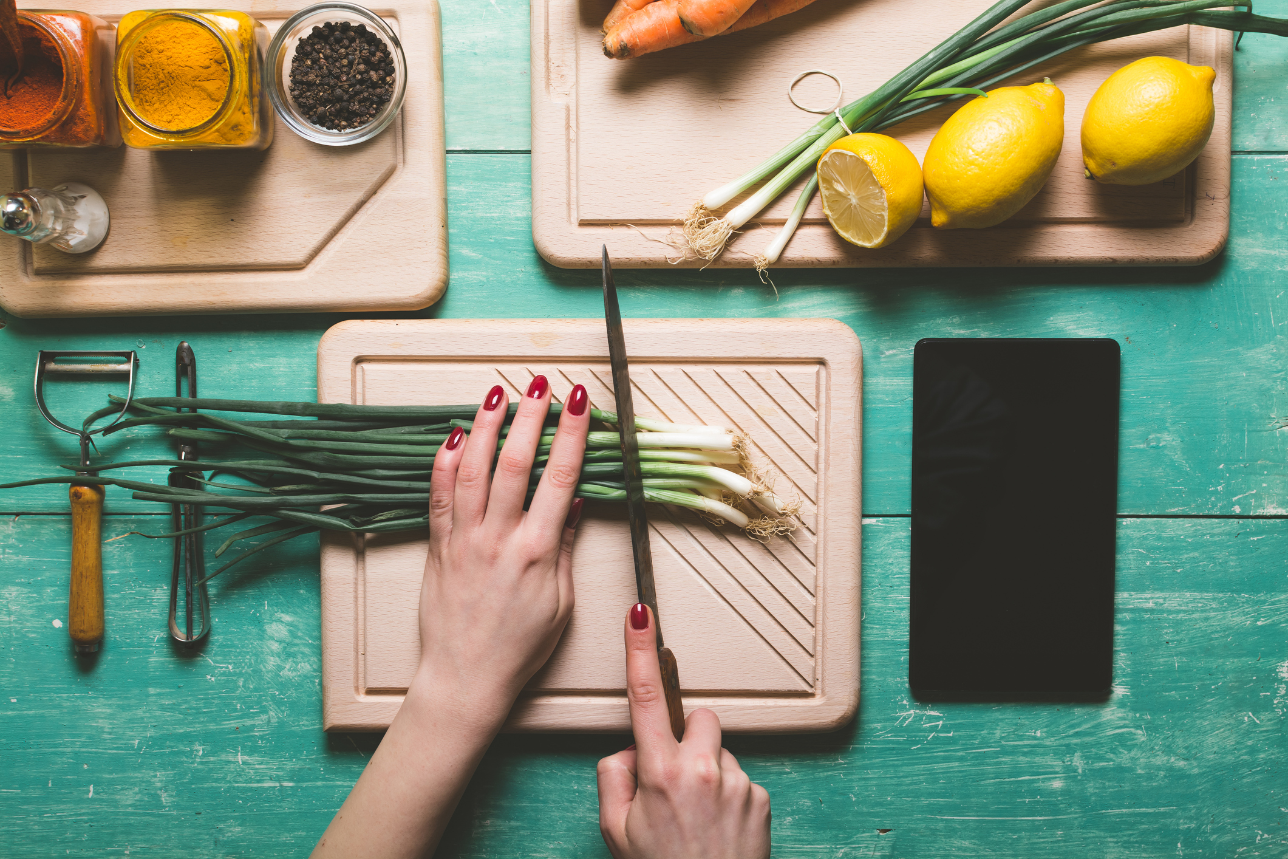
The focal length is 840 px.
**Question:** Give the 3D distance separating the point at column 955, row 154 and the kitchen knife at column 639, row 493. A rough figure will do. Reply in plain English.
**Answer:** The distance from the point at column 955, row 154 to the kitchen knife at column 639, row 493 is 23 centimeters.

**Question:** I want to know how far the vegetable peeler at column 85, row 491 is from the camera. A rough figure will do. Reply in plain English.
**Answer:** The distance between the lens and the vegetable peeler at column 85, row 491 is 47 centimeters.

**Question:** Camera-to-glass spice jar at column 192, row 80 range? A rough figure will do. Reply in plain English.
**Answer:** The distance from the camera to the glass spice jar at column 192, row 80 comes out to 43 centimeters.

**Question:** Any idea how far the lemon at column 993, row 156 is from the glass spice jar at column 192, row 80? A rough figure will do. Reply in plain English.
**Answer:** The lemon at column 993, row 156 and the glass spice jar at column 192, row 80 sit about 40 centimeters from each other.

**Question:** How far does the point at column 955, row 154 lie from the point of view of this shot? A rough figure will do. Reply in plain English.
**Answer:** The point at column 955, row 154 has a depth from the camera of 41 centimeters.

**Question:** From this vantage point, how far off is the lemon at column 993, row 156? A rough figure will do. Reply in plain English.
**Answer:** The z-distance from the camera to the lemon at column 993, row 156 is 41 centimeters.

